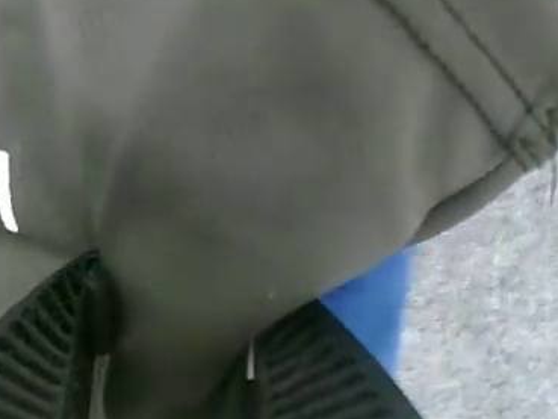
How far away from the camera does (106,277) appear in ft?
0.40

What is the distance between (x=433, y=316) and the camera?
0.25 meters

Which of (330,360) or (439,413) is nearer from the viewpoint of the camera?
(330,360)

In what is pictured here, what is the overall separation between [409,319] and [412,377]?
0.074ft

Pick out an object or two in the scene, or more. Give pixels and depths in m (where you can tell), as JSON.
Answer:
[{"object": "dark green shirt", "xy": [171, 23]}, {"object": "blue shirt", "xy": [369, 303], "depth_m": 0.192}]

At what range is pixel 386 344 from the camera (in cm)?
19.9

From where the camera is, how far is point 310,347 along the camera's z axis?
0.347 feet

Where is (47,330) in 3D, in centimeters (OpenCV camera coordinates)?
(-3.5, 1.9, 10.3)

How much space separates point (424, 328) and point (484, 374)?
1.22 inches

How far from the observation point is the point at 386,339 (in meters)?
0.20

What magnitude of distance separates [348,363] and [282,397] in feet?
0.04

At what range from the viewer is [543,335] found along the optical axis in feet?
0.85

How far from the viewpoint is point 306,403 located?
0.10 meters

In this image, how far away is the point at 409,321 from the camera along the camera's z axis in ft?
0.81

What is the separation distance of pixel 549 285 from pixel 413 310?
5.0 centimetres

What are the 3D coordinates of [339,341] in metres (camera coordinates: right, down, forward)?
(0.009, 0.020, 0.108)

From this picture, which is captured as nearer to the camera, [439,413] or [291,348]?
[291,348]
